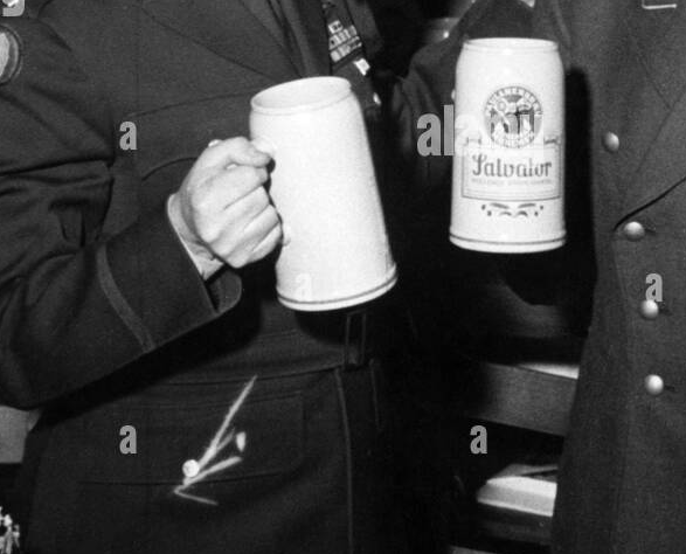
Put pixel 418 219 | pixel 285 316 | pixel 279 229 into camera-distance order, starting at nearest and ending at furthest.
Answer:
pixel 279 229, pixel 285 316, pixel 418 219

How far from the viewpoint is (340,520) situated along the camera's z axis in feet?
6.58

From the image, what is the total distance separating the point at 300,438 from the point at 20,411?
364 millimetres

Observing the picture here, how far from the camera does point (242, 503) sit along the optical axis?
198 centimetres

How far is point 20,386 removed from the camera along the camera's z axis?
5.89 feet

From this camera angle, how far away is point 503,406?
2387 mm

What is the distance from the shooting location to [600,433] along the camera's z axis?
6.62ft

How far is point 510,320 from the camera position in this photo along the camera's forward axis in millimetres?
2568

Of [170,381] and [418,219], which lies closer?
[170,381]

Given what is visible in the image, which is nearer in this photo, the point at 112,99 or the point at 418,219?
the point at 112,99

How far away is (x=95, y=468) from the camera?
6.47 ft

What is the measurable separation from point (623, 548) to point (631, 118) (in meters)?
0.53

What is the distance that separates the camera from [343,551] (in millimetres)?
2021

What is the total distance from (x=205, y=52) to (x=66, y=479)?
1.77ft

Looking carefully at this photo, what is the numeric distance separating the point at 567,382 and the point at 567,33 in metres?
0.55

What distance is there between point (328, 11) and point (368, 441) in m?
0.55

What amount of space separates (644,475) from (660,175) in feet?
1.20

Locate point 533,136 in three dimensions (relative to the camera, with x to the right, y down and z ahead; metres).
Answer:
(0.20, -0.15, 1.71)

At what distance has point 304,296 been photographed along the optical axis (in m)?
1.59

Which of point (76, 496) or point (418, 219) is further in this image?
point (418, 219)

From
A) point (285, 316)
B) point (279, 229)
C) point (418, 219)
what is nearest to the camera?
point (279, 229)

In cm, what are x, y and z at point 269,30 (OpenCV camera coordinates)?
(-9, -29, 192)

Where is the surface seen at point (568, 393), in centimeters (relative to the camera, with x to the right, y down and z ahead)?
(33, 17, 235)
